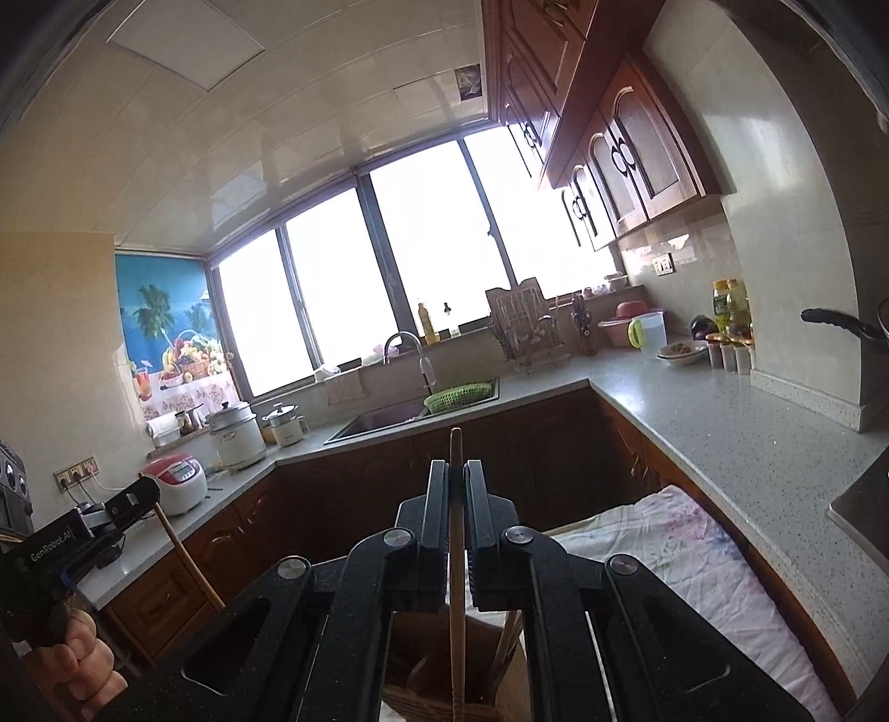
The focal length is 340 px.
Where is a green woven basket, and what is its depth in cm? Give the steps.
Location: (458, 397)
Edges: (427, 407), (491, 386)
Size in the image = √((491 − 427)² + (407 − 386)²) = 67 px
Actual size ≈ 28.3 cm
Distance from the camera = focal length × actual size / size in the image = 340 × 28.3 / 67 = 143.6 cm
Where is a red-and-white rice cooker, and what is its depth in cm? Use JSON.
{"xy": [180, 475], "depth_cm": 95.6}
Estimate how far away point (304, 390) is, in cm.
192.7
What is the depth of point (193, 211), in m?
1.392
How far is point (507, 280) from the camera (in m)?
1.837
